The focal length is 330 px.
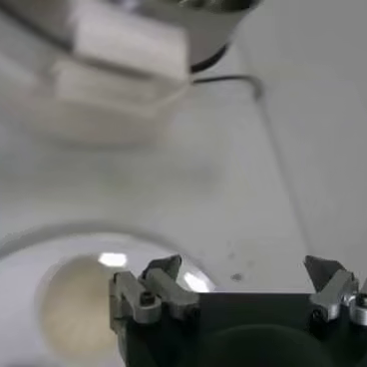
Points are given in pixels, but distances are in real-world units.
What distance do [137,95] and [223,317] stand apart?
0.268 m

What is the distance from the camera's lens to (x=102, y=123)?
404 mm

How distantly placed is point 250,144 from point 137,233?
21.7 centimetres

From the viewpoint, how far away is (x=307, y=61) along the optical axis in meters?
0.552

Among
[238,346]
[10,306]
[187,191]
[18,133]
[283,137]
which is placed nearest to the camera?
[238,346]

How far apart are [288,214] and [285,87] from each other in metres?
0.238

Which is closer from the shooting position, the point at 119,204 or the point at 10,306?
the point at 10,306

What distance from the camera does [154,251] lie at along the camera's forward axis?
362 millimetres

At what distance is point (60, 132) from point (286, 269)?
1.062 ft

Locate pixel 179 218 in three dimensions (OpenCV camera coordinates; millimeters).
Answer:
(-3, 42, 392)

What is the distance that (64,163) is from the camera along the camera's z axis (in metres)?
0.371

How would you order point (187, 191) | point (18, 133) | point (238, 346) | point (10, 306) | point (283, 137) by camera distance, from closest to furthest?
1. point (238, 346)
2. point (10, 306)
3. point (18, 133)
4. point (187, 191)
5. point (283, 137)

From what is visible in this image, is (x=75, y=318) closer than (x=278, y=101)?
Yes

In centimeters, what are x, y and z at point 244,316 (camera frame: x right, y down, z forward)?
(2.8, 6.0, 14.4)

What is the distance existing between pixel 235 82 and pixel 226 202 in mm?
206

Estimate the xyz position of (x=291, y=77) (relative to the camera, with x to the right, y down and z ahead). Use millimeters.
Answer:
(196, -193, 571)

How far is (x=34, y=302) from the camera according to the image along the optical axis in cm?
30.7

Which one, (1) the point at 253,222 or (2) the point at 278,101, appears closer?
(1) the point at 253,222

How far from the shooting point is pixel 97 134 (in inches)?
15.59

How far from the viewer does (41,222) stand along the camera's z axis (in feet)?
1.114

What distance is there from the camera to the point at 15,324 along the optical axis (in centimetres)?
29.7

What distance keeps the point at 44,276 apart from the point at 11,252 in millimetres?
35

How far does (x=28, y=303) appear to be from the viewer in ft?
1.002
